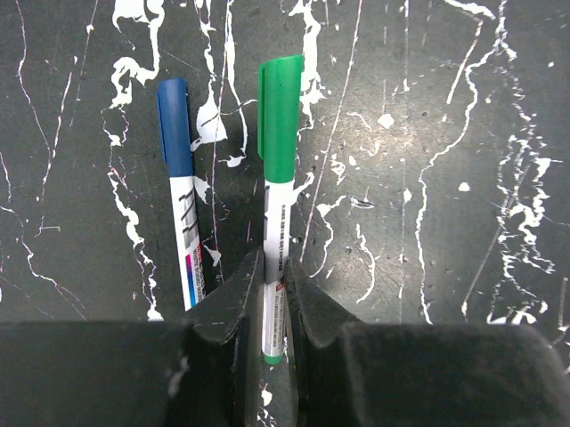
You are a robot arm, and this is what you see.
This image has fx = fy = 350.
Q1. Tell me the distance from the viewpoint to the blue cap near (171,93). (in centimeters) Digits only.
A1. 14.9

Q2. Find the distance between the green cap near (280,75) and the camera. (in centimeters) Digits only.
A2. 9.7

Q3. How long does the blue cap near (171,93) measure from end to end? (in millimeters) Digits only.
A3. 41

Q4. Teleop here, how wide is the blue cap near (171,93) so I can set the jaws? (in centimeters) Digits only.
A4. 1.3

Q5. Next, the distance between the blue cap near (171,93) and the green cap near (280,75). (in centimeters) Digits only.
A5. 7.1

